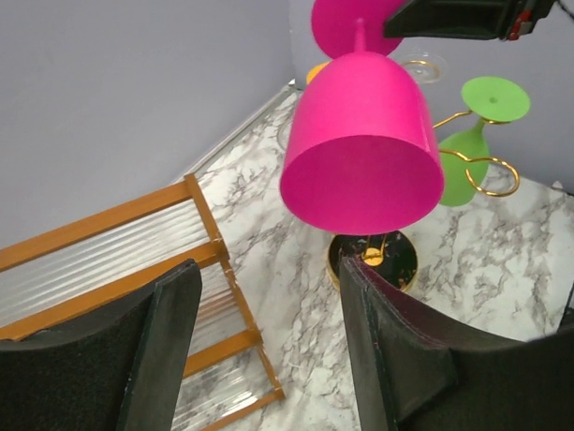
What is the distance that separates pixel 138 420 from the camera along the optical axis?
0.087 meters

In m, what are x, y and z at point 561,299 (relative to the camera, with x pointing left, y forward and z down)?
(-0.443, 0.585, 0.135)

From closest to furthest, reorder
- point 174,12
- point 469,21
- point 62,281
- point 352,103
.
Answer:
point 352,103, point 469,21, point 62,281, point 174,12

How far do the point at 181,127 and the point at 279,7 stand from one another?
36.2cm

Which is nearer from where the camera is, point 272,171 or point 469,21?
point 469,21

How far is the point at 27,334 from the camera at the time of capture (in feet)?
0.980

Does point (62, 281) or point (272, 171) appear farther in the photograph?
point (272, 171)

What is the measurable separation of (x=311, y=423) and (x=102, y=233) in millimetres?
374

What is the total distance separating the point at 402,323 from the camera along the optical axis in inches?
3.18

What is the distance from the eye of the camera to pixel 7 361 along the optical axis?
0.047m

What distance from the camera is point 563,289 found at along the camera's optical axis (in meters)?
0.594

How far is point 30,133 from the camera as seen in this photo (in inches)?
20.64

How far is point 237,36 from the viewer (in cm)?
76.8

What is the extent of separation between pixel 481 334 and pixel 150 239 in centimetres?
33.3

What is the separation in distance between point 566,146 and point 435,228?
0.986 ft

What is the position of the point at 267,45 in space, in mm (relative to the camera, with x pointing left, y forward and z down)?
(46, 857, -396)

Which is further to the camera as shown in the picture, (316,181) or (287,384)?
(287,384)

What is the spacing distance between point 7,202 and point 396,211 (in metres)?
0.586

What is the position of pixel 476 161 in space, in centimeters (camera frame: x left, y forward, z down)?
(-24.5, 47.3, -6.9)

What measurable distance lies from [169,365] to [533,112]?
0.805 meters

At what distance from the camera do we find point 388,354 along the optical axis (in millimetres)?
86

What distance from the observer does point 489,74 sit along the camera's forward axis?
2.280 feet

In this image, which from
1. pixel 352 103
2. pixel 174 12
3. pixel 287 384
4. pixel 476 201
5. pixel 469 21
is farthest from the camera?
pixel 476 201
